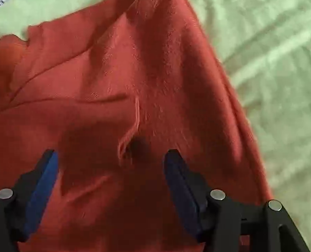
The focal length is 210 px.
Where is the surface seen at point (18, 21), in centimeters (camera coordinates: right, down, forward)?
(-18.2, -14.1, 21.4)

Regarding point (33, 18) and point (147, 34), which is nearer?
point (147, 34)

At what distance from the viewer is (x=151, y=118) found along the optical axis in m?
0.137

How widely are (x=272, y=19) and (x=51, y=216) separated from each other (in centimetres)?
21.9

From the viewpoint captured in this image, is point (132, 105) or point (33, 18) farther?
point (33, 18)

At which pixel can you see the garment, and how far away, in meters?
[113, 86], 0.150 meters

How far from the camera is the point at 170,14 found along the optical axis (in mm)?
132

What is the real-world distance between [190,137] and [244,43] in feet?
0.246

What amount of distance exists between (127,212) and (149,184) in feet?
0.078

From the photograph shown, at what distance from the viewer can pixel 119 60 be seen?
151 millimetres

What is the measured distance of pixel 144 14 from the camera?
0.468 feet

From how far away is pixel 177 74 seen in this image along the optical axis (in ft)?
0.436

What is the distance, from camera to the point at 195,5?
144 millimetres

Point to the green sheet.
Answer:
[301,27]

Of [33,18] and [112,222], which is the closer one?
[112,222]

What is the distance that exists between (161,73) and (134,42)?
0.117 ft

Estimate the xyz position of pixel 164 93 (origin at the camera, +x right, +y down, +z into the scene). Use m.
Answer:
(0.006, -0.021, 0.137)

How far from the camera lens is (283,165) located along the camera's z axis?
108 millimetres

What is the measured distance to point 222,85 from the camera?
0.122 m
